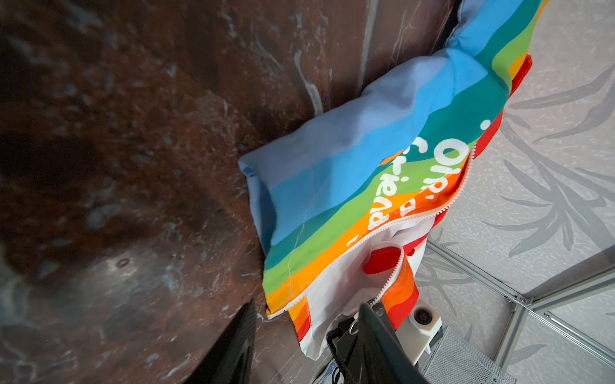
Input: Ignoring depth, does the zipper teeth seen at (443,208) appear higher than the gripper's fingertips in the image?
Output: yes
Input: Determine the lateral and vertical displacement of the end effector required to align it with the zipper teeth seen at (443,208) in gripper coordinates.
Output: right by 13.9 cm; down by 2.3 cm
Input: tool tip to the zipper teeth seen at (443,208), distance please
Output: about 18.6 cm
